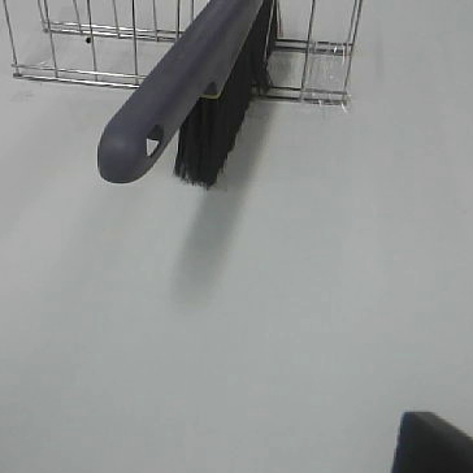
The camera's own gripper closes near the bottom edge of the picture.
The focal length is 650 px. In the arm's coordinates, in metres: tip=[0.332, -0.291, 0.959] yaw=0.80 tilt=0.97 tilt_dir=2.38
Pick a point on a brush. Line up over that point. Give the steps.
Brush: pixel (192, 86)
Going straight down, the gripper lands: below the image
Gap right in the image ≈ 0.008 m
Gap up in the image ≈ 0.286 m
Image right, in the arm's axes = (cos(yaw), sin(yaw)) = (cos(0.80), sin(0.80)) = (0.697, 0.717)
Image up, in the arm's axes = (-sin(yaw), cos(yaw)) = (-0.717, 0.697)
Move = gap right * image right + gap up * image up = 0.008 * (0.697, 0.717) + 0.286 * (-0.717, 0.697) = (-0.199, 0.205) m
Goal = tip + move = (0.332, -0.291) + (-0.199, 0.205) = (0.133, -0.086) m
Distance to move = sqrt((-0.199)^2 + 0.205^2) = 0.286 m
Already lined up (within 0.02 m)? 0.286 >= 0.02, so no
